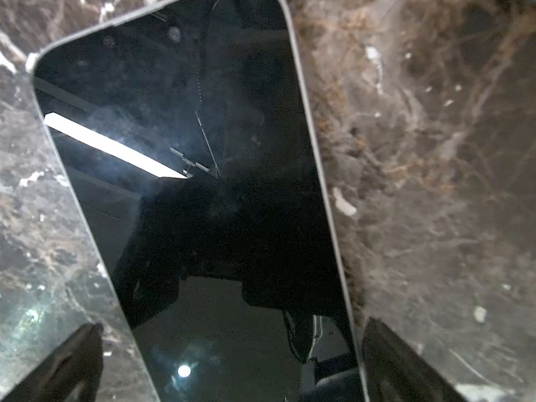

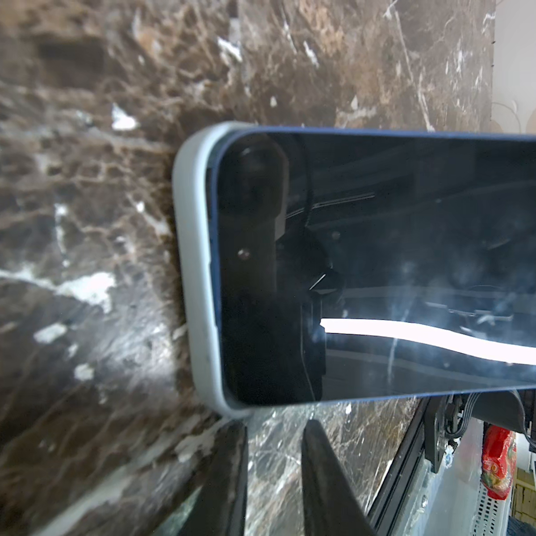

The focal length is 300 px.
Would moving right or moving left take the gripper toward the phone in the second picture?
Right.
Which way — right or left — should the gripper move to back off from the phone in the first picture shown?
Right.
